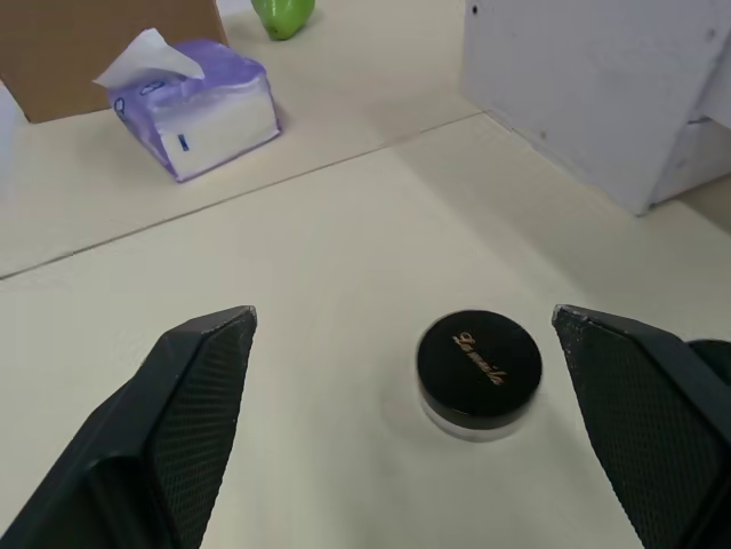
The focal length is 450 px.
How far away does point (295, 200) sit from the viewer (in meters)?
0.336

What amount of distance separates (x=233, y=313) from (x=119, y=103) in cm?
32.0

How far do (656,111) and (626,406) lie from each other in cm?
21.0

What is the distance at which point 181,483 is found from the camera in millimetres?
63

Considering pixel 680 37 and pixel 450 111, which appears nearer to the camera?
pixel 680 37

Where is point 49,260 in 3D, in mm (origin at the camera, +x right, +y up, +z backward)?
(-225, 8, -314)

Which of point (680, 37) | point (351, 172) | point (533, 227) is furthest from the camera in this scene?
point (351, 172)

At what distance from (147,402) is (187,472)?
0.50 inches

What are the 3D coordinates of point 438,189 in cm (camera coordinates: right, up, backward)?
(5.0, 5.8, -32.0)

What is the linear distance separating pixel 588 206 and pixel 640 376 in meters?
0.244

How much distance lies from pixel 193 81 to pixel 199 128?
1.29 inches

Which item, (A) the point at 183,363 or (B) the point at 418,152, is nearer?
(A) the point at 183,363

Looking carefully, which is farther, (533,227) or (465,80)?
(465,80)

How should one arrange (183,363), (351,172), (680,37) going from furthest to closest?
1. (351,172)
2. (680,37)
3. (183,363)

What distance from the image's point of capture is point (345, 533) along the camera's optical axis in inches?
6.61

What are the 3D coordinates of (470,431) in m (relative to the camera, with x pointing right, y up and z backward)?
(0.041, -0.065, -0.181)

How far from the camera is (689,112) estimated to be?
8.41 inches

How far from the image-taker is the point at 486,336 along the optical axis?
19.5 cm

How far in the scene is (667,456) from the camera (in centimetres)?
6.5

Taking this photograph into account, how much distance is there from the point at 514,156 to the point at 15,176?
41.6cm

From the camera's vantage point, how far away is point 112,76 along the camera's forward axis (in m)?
0.323

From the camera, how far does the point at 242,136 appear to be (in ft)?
1.172

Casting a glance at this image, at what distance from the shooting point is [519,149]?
34.2cm
